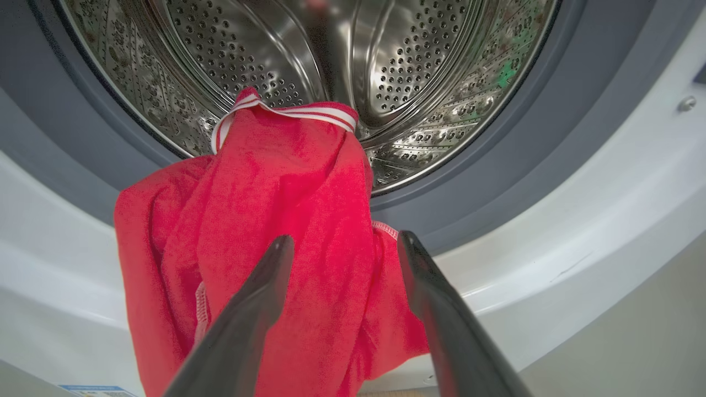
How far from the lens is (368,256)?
167mm

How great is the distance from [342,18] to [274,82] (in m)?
0.13

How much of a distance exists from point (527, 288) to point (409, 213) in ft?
0.36

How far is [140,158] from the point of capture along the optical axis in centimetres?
15.6

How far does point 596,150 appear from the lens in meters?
0.14

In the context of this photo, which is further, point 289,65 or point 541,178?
point 289,65

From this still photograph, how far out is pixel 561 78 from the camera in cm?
14.5

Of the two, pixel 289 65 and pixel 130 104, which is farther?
pixel 289 65

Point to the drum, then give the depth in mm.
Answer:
[330, 66], 399 mm

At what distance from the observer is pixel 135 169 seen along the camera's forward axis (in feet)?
0.48

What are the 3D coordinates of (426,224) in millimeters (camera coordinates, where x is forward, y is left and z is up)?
(182, -50, -22)

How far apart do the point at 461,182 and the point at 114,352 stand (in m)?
0.29

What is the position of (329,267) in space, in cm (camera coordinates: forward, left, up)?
(16.5, 1.4, -4.7)

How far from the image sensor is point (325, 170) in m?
0.18

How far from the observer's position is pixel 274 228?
0.16m

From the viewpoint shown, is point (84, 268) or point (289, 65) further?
point (289, 65)

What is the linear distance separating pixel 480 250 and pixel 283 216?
0.14 meters

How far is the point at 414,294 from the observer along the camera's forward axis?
8.4 cm
